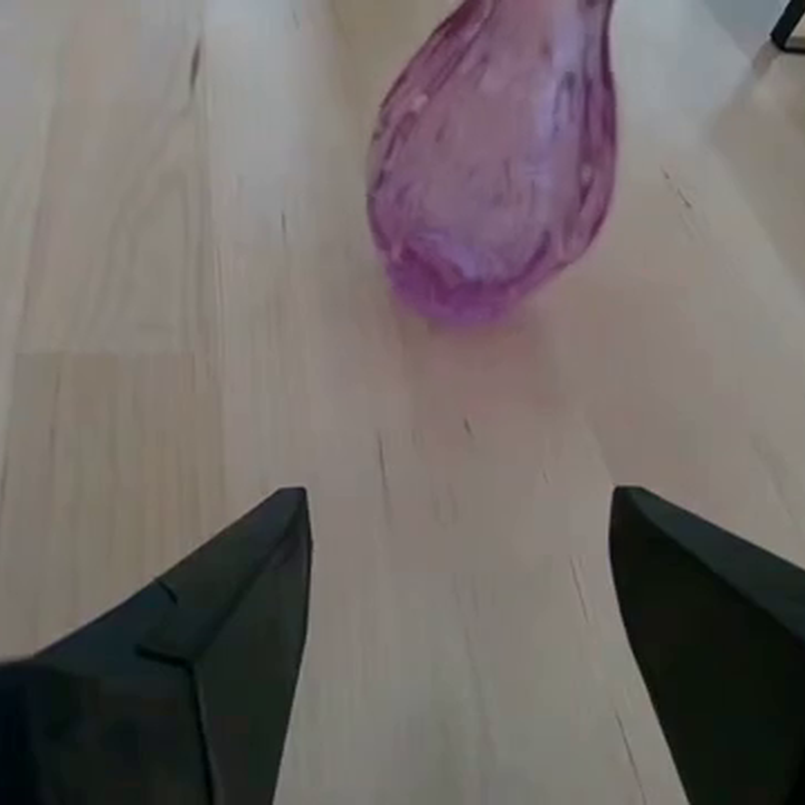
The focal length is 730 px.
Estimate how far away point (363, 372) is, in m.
0.186
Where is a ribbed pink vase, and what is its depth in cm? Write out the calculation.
Location: (493, 141)
Edge pixels: (370, 162), (616, 162)
Apparent size = 616 - 370 = 246 px
Physical size ~ 5.9 cm
Depth = focal length * physical size / apparent size = 730 * 5.9 / 246 = 17.5 cm
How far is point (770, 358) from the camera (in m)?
0.216
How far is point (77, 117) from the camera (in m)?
0.222
